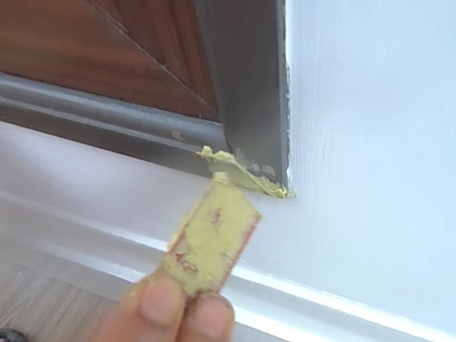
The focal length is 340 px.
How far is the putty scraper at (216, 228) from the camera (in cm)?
11.4
